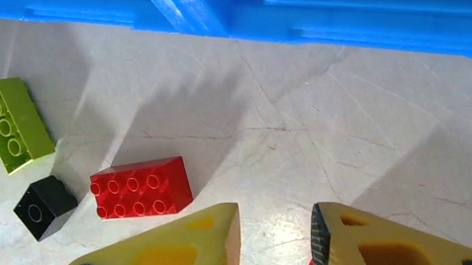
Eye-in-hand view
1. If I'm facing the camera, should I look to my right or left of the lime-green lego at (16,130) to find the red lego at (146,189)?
left
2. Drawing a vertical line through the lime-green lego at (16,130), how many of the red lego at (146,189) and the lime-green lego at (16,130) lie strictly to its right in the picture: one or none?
one
